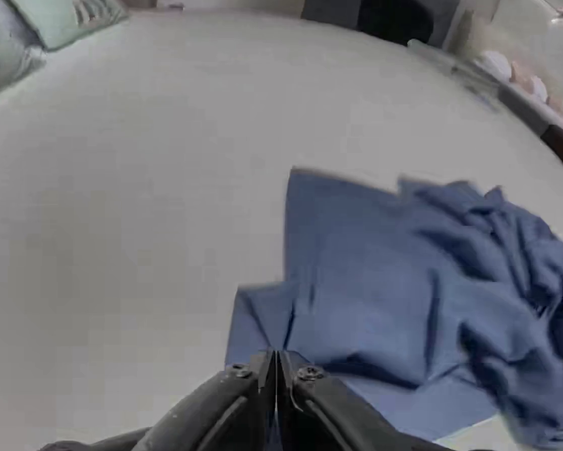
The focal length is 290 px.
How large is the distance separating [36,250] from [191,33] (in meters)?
0.661

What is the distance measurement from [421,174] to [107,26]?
0.977m

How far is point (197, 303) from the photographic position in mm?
167

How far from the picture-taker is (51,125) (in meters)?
0.270

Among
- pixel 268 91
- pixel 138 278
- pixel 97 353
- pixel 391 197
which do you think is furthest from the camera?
pixel 268 91

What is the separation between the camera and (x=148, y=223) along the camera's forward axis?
200 mm

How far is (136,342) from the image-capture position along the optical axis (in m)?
0.143

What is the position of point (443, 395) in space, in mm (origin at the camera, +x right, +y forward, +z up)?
(99, 136, -103)

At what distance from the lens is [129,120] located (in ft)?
0.948

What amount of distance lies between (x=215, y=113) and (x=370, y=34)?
1.737 meters

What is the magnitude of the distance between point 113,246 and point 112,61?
453 millimetres

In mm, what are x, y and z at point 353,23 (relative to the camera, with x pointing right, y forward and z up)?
(667, 2202, 1885)

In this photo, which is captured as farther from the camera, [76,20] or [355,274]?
[76,20]

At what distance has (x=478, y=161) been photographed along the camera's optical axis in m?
0.377

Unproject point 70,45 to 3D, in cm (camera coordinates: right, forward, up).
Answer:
(-55.3, 51.9, 47.7)

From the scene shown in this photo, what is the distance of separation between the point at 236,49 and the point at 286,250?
50.7 centimetres

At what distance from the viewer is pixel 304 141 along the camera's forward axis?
30.4 cm

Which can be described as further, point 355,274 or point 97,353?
point 355,274

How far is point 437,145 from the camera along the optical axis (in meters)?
0.373

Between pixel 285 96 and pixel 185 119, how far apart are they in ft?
0.496

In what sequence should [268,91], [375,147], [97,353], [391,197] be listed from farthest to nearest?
[268,91], [375,147], [391,197], [97,353]

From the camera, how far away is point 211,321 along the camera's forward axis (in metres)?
0.160

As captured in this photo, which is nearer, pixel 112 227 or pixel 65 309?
pixel 65 309
